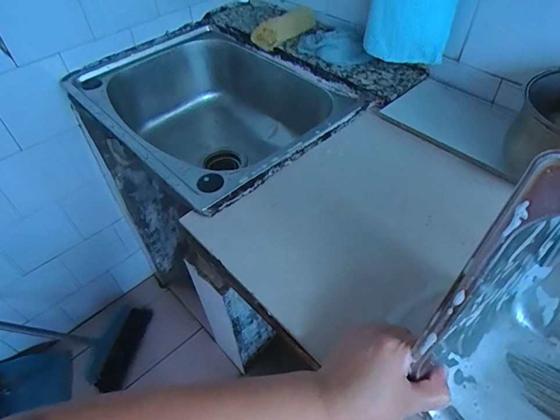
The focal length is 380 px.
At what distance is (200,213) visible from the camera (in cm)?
51.1

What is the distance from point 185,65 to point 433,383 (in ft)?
2.574

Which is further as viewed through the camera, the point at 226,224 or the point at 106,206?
the point at 106,206

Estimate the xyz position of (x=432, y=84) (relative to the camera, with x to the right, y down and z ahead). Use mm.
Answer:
(266, -219, 664)

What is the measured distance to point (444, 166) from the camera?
551mm

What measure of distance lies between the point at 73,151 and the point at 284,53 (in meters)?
0.537

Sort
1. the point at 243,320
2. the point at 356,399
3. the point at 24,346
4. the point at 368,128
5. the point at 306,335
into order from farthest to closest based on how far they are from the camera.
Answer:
the point at 24,346
the point at 243,320
the point at 368,128
the point at 306,335
the point at 356,399

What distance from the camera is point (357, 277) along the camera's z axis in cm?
45.1

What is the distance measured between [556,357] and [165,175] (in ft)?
1.694

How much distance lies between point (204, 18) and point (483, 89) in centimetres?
63.6

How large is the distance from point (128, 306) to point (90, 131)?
0.548 meters

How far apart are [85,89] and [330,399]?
77.0cm

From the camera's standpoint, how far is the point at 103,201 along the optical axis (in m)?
1.016

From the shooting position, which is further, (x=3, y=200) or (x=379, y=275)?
(x=3, y=200)

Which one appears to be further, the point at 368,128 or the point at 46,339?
the point at 46,339

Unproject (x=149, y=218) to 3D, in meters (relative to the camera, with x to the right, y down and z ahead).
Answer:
(-0.360, 0.025, 1.049)

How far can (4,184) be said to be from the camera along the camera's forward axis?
0.854 metres

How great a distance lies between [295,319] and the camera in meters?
0.419

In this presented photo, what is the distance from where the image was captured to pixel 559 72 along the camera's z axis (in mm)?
466

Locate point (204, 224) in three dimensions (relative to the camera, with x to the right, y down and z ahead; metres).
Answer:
(-0.100, 0.019, 0.504)

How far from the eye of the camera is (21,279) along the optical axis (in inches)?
37.59

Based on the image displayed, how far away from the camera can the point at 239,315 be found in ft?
2.650

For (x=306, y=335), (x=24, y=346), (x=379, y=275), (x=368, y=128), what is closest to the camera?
(x=306, y=335)
